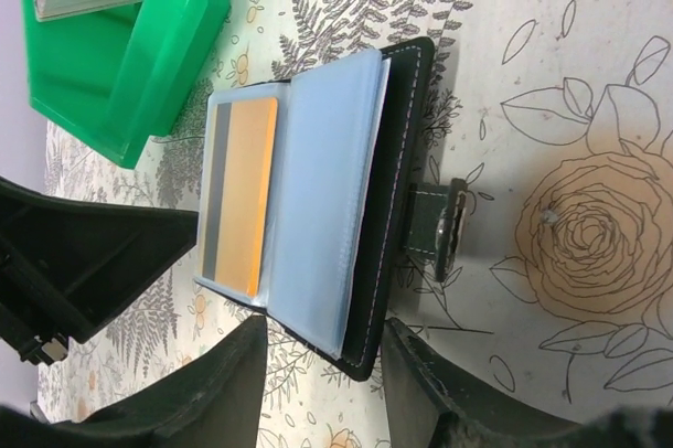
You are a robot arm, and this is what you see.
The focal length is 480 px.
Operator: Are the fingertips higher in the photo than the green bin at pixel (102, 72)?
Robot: No.
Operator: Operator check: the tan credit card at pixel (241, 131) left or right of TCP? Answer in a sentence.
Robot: To bring the tool in line with the tan credit card, nudge it left.
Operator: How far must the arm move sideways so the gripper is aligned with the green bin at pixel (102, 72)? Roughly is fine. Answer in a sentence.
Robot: The lateral move that lines the hand up with the green bin is 148 mm left.
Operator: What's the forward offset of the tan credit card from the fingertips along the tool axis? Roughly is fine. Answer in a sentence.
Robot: The approach-axis offset between the TCP and the tan credit card is 96 mm.
